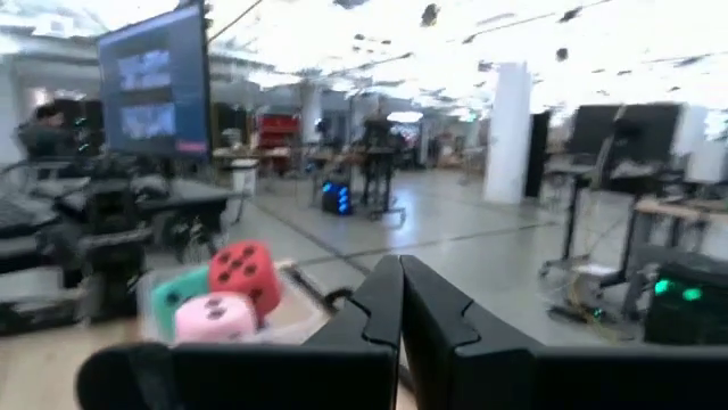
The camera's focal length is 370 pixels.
The camera is separated from point (108, 73) by 1.3 m.
Point (137, 51) sits 1.2 m from the camera.
The image puts point (462, 98) at a depth of 6.5 m.
